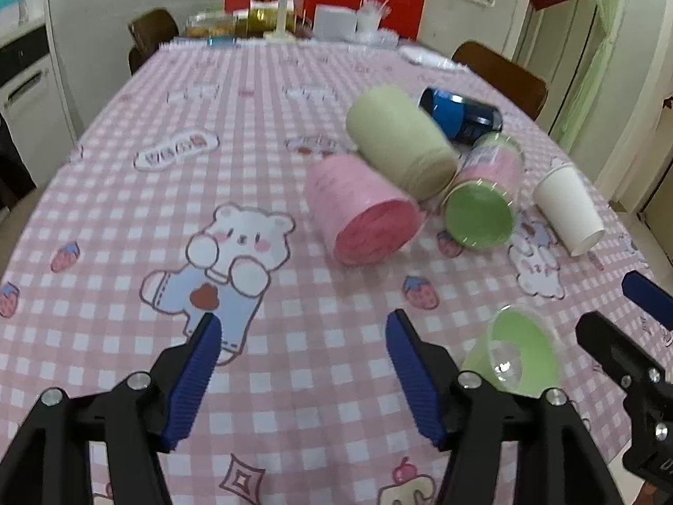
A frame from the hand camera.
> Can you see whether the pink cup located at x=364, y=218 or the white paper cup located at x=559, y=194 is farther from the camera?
The white paper cup.
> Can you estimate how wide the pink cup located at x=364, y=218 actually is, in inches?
2.3 inches.
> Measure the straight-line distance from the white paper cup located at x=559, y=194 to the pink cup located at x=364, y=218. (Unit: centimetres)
25.5 centimetres.
